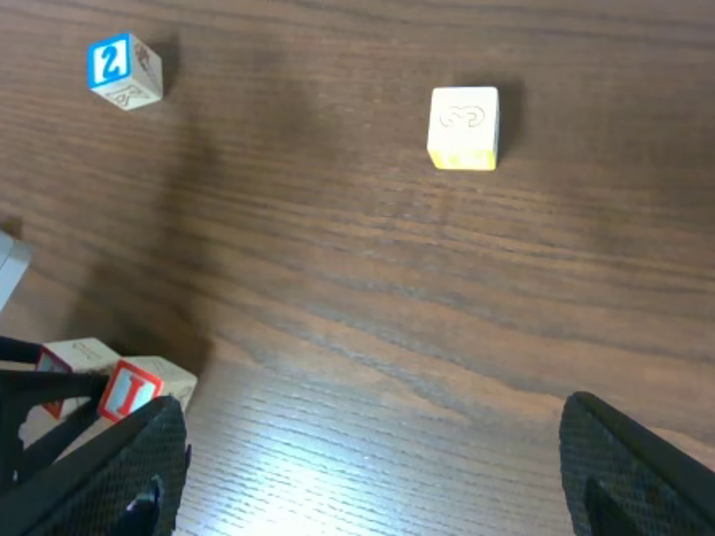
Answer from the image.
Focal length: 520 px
Prompt: Give your best guess for how wide the cube located at (464, 107) is. In centimetres, please.
Response: 3.1 centimetres

Prompt: Camera-to-cube located at (464, 107) range? In centimetres, please.
Response: 23.7 centimetres

